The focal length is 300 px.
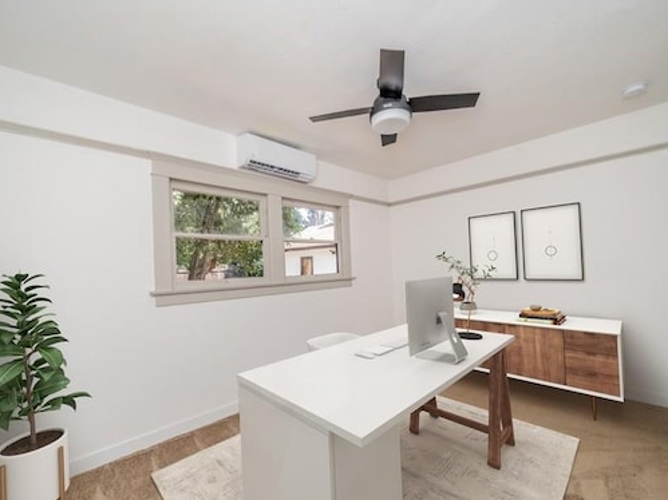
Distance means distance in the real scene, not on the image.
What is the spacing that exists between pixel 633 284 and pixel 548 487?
6.89ft

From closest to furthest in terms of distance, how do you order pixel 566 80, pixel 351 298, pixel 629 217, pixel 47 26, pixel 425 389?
1. pixel 425 389
2. pixel 47 26
3. pixel 566 80
4. pixel 629 217
5. pixel 351 298

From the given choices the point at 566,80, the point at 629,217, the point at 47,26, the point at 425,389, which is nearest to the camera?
the point at 425,389

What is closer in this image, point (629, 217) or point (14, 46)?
point (14, 46)

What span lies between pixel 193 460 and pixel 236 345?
96 centimetres

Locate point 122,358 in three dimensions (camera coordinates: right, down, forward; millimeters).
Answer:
(-1575, 820, 2249)

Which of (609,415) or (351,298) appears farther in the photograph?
(351,298)

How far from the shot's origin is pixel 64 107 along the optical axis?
212cm

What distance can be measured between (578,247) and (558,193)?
60 centimetres

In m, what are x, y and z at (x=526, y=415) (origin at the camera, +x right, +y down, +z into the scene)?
(1.67, 1.44, 2.54)

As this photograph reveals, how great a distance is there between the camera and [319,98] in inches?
92.0

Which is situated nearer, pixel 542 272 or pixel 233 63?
pixel 233 63

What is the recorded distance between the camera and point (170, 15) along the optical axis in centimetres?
159

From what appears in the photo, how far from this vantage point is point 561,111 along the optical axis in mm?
2656

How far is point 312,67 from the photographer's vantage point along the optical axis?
6.53 ft

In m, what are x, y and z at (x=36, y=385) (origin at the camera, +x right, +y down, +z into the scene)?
(-1.61, 0.74, 1.64)

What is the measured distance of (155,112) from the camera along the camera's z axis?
252 cm

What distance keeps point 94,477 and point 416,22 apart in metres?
3.40

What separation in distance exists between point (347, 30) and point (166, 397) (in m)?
2.88

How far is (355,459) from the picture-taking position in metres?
1.17

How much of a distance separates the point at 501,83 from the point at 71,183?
311cm

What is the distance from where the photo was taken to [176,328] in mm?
2521

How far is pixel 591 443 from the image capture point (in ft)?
6.91
